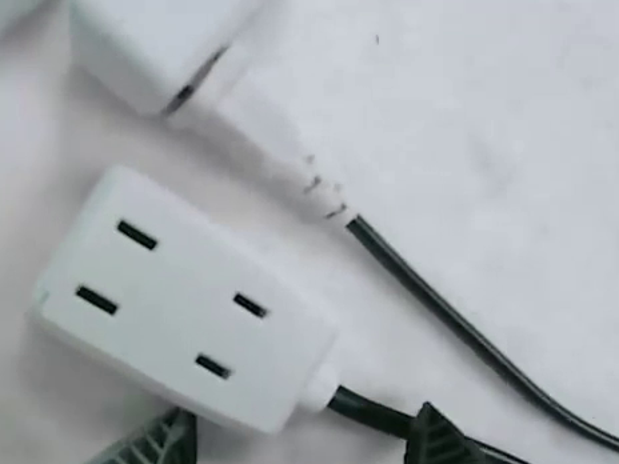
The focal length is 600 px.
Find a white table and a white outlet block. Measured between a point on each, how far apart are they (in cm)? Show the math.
White table: at (523, 112), depth ≈ 12.2 cm
White outlet block: at (183, 319), depth ≈ 9.7 cm
Offset in the image plane ≈ 7.8 cm
Depth offset = 12.2 - 9.7 = 2.5 cm
Straight-line distance = √(offset in the image plane² + depth offset²) = √(7.8² + 2.5²) = 8.2 cm
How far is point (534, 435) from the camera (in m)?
0.126
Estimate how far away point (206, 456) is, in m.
0.120
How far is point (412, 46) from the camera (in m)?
0.119
